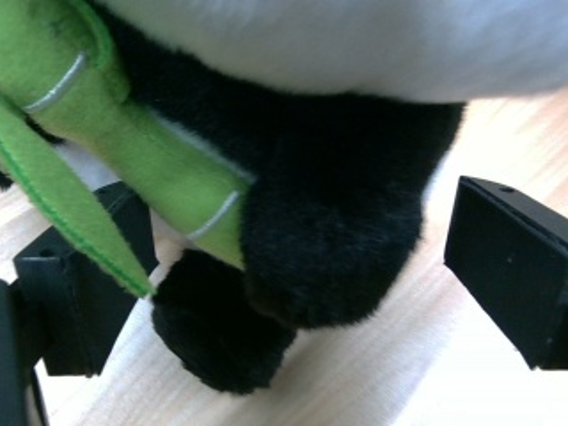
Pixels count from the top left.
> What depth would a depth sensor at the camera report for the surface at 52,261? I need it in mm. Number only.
64
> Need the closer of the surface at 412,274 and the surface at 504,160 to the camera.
surface at 412,274
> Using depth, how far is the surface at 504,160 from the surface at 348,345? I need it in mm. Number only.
118
